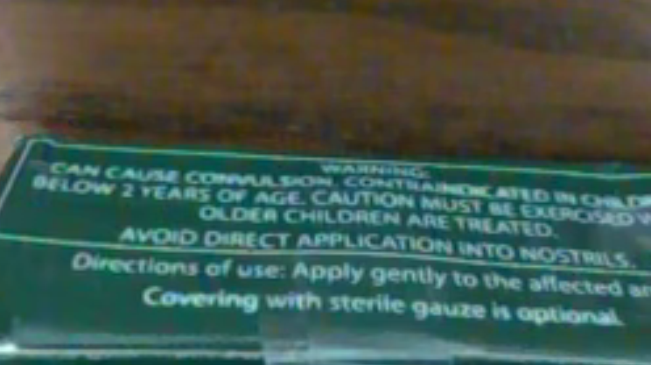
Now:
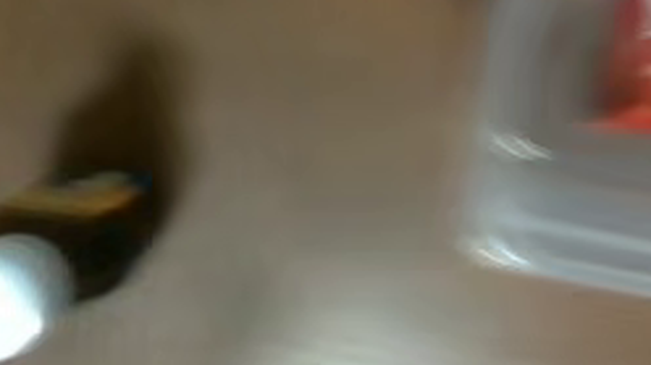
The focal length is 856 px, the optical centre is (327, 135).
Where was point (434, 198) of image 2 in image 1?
out of view
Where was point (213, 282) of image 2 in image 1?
out of view
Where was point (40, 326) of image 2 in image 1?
out of view
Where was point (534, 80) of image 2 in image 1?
out of view
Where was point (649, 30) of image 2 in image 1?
out of view
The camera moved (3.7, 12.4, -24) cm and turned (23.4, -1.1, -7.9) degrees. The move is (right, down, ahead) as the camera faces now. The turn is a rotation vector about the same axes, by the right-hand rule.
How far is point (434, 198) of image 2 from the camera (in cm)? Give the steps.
Match in image 1: out of view, so can't triangulate
Depth ≈ 32.6 cm
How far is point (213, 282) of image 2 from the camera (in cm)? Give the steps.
Match in image 1: out of view, so can't triangulate
Depth ≈ 33.5 cm
